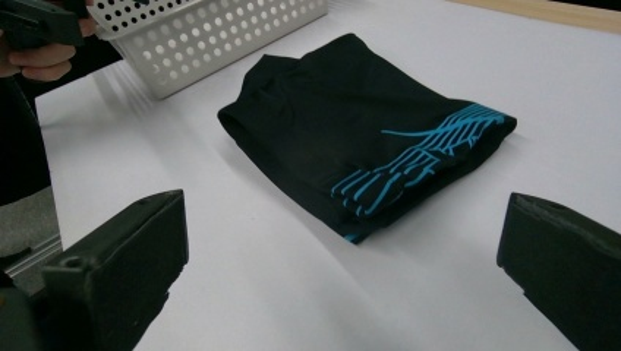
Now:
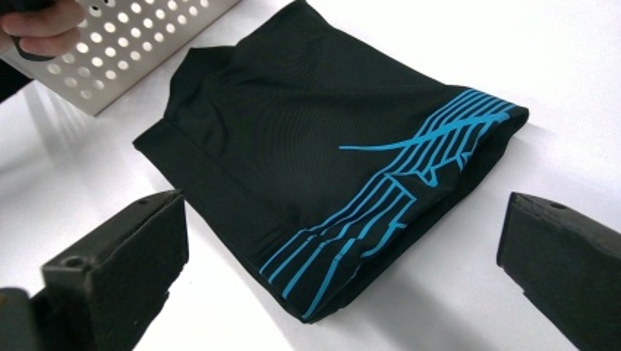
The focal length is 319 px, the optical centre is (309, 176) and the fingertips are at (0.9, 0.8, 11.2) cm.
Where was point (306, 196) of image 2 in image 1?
[358, 156]
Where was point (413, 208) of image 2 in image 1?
[439, 164]
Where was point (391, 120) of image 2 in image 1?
[420, 117]
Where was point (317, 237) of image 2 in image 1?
[372, 173]
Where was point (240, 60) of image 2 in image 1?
[306, 67]
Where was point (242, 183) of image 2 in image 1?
[308, 145]
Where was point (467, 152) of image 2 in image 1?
[476, 136]
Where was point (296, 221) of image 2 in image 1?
[354, 167]
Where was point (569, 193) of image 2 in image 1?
[545, 178]
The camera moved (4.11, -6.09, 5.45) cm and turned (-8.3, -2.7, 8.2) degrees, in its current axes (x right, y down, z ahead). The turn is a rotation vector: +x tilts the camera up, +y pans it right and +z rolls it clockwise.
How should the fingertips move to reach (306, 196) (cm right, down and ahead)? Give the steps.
In image 1: (358, 156)
Lens distortion: small
Without the rotation = (358, 156) rotated by (8.3, 2.7, -8.2) degrees = (368, 100)
Shift in y = 100 - 196 = -96 px
Pixels from centre = 100 - 176 = -76 px
Depth = (focal length * move down - pixels from centre * move ahead) / shift = (319 * (-6.09) - (-76) * 5.45) / (-96) = (-1942.71 - (-414.2)) / (-96) = -1528.51 / (-96) = 15.9 cm
Right of the camera = (x - centre x) * depth / focal length = (306 - 309) * 15.9 / 319 = -0.1 cm
Down from the camera = (y - centre y) * depth / focal length = (196 - 176) * 15.9 / 319 = 1.0 cm
From the fingertips = (right, down, depth) - fingertips = (-0.1, 1.0, 15.9) - (0.9, 0.8, 11.2) = (-1.0, 0.2, 4.7) cm
Is that point where the fingertips would close? no
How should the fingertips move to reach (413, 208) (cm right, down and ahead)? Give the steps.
In image 1: (439, 164)
Lens distortion: small
Without the rotation = (439, 164) rotated by (8.3, 2.7, -8.2) degrees = (453, 96)
Shift in y = 96 - 208 = -112 px
Pixels from centre = 96 - 176 = -80 px
Depth = (focal length * move down - pixels from centre * move ahead) / shift = (319 * (-6.09) - (-80) * 5.45) / (-112) = (-1942.71 - (-436)) / (-112) = -1506.71 / (-112) = 13.5 cm
Right of the camera = (x - centre x) * depth / focal length = (413 - 309) * 13.5 / 319 = 4.4 cm
Down from the camera = (y - centre y) * depth / focal length = (208 - 176) * 13.5 / 319 = 1.4 cm
From the fingertips = (right, down, depth) - fingertips = (4.4, 1.4, 13.5) - (0.9, 0.8, 11.2) = (3.5, 0.6, 2.3) cm
Is that point where the fingertips would close? no
